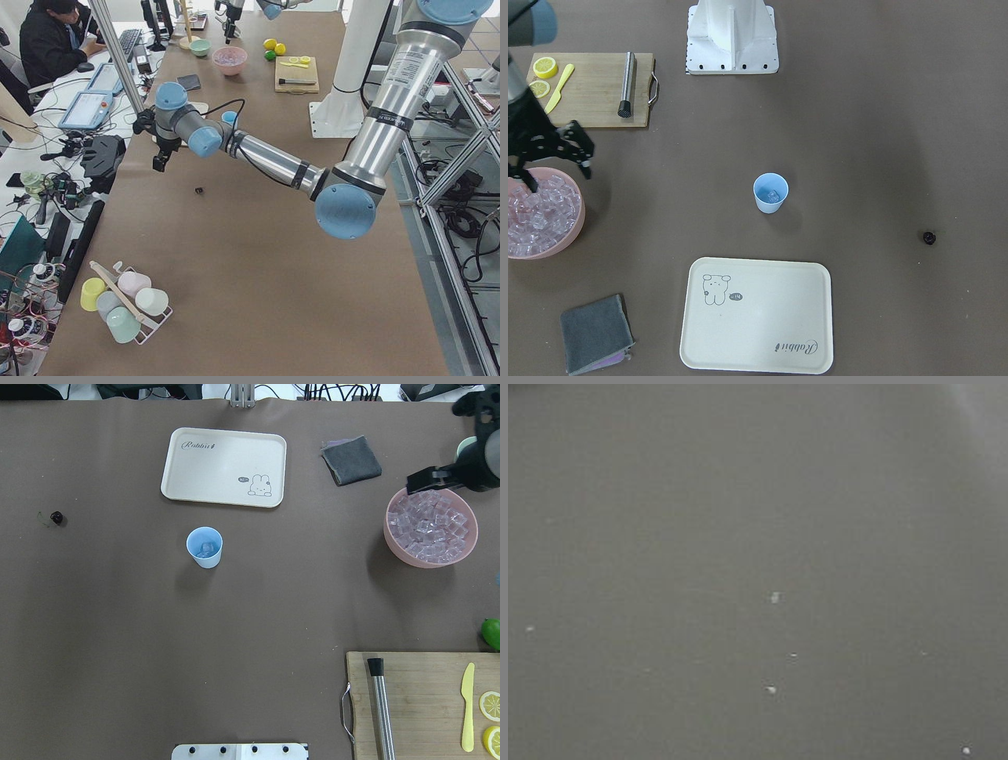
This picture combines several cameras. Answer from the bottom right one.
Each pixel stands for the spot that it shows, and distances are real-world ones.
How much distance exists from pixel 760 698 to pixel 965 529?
0.550 feet

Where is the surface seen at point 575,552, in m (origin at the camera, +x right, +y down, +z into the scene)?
(-0.114, -0.012, 0.458)

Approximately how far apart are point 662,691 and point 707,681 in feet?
0.088

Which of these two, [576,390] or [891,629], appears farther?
[576,390]

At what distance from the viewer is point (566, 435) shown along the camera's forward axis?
47.7cm

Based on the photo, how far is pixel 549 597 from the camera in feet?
1.480

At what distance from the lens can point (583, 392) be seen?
0.484 m

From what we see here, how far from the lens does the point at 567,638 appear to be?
445 millimetres

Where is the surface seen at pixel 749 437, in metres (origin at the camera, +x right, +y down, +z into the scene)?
(-0.006, -0.089, 0.474)

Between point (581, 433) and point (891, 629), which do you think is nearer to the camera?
point (891, 629)

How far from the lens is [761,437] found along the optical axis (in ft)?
1.556

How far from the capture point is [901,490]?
464 mm

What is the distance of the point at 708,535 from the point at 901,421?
15.0 cm

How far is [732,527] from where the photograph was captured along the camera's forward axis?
46.0 centimetres

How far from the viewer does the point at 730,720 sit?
0.431 meters

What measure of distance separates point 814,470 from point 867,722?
0.530 ft

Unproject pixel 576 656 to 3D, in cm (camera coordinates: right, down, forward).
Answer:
(-10.8, 5.0, 44.2)

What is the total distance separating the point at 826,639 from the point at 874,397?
0.168 m

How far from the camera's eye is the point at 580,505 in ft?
1.526

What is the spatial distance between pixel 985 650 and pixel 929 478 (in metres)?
0.115
